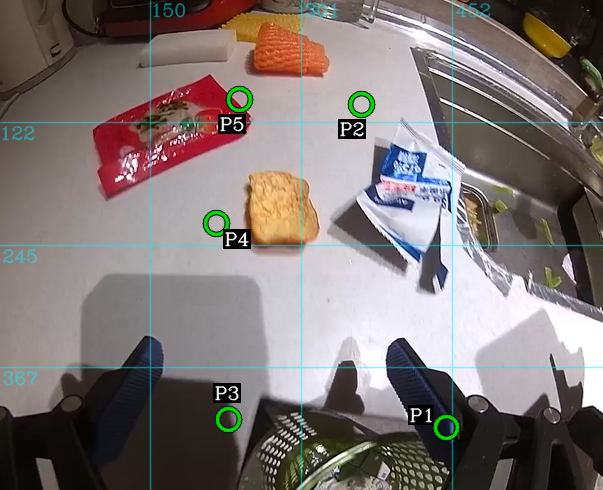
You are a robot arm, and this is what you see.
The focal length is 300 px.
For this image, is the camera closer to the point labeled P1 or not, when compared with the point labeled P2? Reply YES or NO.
YES.
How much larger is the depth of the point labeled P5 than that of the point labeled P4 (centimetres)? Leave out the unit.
6.3
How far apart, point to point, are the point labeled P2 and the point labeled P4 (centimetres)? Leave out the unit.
17.8
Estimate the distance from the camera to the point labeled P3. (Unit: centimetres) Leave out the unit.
11.8
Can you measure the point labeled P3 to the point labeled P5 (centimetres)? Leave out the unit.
23.6
